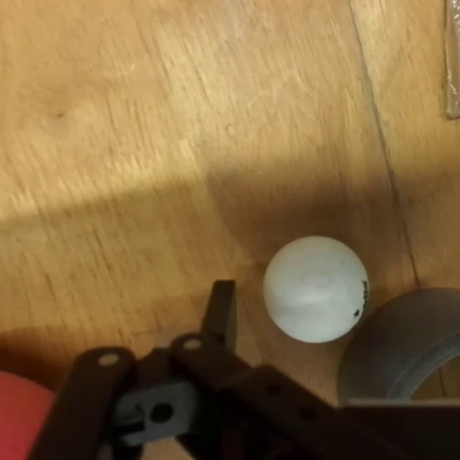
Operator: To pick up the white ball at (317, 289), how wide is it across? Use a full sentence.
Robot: The white ball at (317, 289) is roughly 0.038 m across.
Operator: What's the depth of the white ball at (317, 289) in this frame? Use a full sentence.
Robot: From where the picture was taken, the white ball at (317, 289) is about 0.159 m away.
